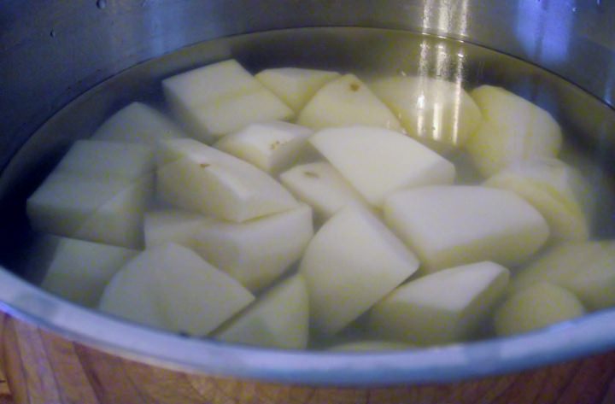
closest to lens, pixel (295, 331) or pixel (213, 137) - Pixel (295, 331).
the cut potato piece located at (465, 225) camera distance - 33.0 centimetres.
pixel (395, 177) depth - 35.0 centimetres.
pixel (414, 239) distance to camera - 32.9 centimetres.
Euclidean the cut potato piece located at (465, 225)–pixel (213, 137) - 10.5 centimetres.
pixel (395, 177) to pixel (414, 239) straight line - 2.9 centimetres.
